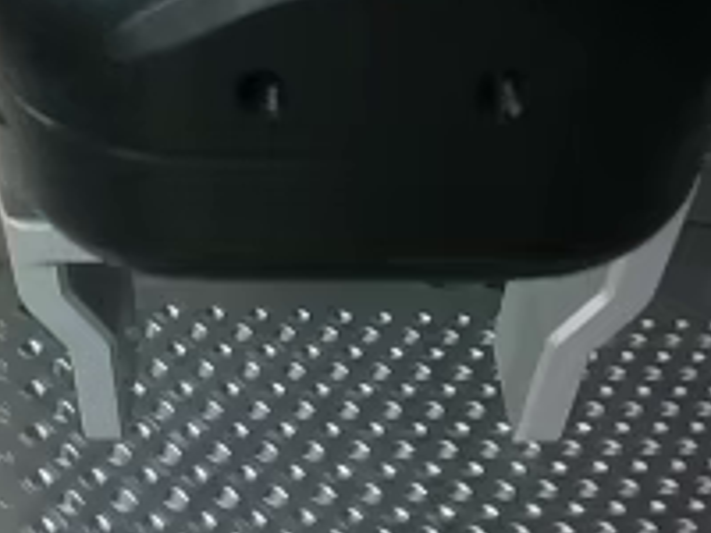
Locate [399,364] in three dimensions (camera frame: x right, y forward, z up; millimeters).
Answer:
(20, 480, -43)

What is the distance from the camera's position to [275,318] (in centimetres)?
47.5

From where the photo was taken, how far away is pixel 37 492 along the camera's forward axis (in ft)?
1.253

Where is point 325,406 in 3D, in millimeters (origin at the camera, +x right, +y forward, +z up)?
(-12, 451, -59)

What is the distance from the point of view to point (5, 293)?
436 millimetres

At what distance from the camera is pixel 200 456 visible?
0.415 meters

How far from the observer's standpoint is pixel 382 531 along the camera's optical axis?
42.1 centimetres

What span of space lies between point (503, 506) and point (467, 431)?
1.45 inches

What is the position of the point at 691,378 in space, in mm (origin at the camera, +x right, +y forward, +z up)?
(160, 537, -55)

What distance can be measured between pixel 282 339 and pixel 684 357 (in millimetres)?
204

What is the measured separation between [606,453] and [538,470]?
0.125 feet

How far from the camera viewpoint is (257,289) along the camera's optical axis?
0.482 metres

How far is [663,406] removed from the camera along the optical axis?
0.516m

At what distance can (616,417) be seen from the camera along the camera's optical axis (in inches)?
19.72

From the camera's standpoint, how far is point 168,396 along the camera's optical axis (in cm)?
42.8
